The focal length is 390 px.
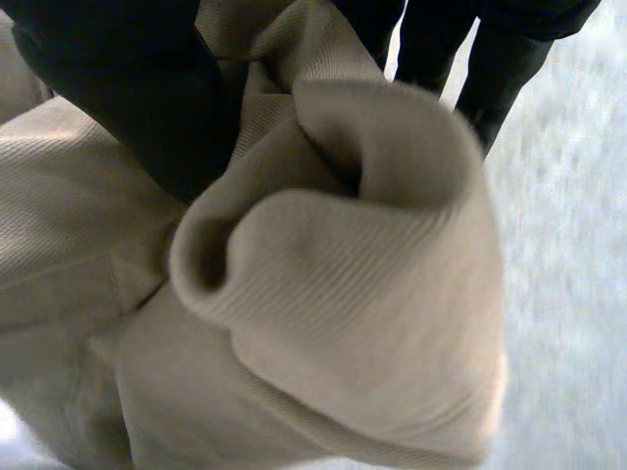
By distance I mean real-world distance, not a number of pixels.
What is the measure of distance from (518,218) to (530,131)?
12.0cm

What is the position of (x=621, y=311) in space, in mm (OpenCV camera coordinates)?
(394, 102, 484)

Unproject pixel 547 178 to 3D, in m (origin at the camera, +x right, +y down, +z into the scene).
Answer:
(0.310, -0.069, 0.500)

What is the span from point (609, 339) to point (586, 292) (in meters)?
0.063

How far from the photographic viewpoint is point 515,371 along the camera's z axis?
0.463 m

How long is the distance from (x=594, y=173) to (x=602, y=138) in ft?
0.170

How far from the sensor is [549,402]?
46.1cm

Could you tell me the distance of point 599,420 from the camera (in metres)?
0.463

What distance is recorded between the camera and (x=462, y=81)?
508mm

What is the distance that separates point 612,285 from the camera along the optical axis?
1.599 feet

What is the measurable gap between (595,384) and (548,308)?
106 millimetres

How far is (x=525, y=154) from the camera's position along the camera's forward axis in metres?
0.503

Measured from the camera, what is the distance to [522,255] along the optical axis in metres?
0.484

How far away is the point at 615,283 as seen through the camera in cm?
48.8

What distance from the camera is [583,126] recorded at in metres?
0.514

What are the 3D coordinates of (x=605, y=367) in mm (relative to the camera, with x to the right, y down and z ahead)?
(366, 168, 472)

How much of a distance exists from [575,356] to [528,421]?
3.91 inches

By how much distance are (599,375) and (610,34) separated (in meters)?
0.463
